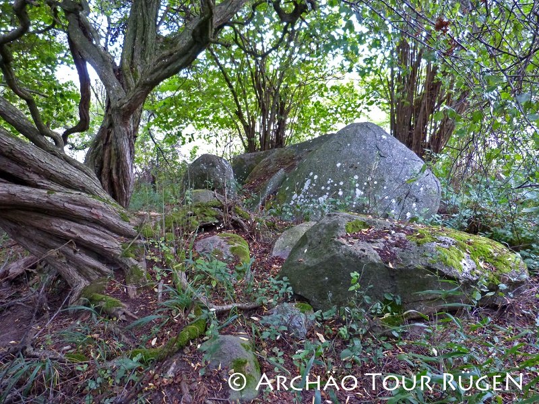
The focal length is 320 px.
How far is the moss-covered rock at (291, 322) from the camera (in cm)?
234.6
